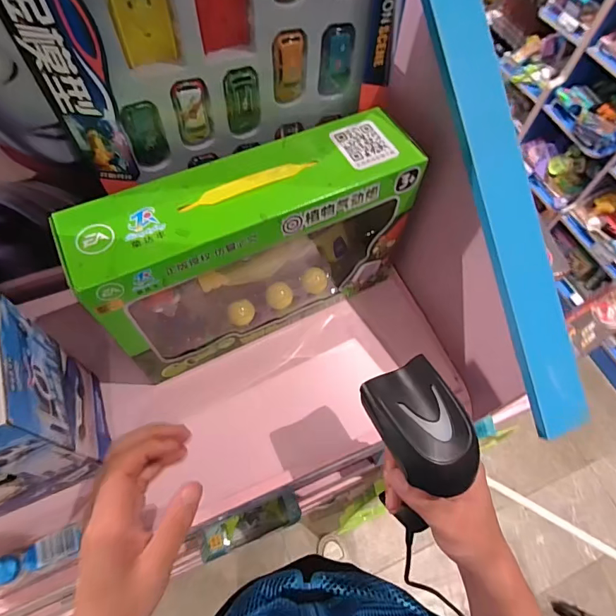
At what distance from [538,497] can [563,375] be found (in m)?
1.514

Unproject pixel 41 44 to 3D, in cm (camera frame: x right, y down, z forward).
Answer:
(-17.5, -17.3, 27.4)

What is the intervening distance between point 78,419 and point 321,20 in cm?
41.4

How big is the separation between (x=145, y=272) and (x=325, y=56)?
251 millimetres

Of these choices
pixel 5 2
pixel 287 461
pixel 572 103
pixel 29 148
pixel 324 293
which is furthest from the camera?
pixel 572 103

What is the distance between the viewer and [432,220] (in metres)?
0.473

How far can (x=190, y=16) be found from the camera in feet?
1.010

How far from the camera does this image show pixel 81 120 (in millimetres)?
323

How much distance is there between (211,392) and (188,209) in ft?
0.753

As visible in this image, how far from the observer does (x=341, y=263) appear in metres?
0.514

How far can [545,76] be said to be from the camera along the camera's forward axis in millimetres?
1679

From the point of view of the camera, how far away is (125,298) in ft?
1.105

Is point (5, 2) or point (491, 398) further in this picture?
point (491, 398)

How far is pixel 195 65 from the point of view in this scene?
340 mm

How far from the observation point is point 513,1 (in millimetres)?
2001

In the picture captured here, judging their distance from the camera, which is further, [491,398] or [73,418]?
[491,398]

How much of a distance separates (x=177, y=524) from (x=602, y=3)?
1.939m

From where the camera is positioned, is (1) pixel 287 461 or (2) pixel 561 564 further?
(2) pixel 561 564

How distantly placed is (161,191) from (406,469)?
30.0 centimetres

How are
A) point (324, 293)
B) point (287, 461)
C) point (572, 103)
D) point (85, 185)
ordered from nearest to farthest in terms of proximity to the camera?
point (85, 185), point (287, 461), point (324, 293), point (572, 103)

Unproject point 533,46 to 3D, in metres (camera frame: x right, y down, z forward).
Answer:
(0.982, -1.138, 1.800)

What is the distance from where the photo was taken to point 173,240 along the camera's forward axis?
335 millimetres

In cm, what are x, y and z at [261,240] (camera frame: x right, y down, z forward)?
(-4.0, -5.8, 36.1)
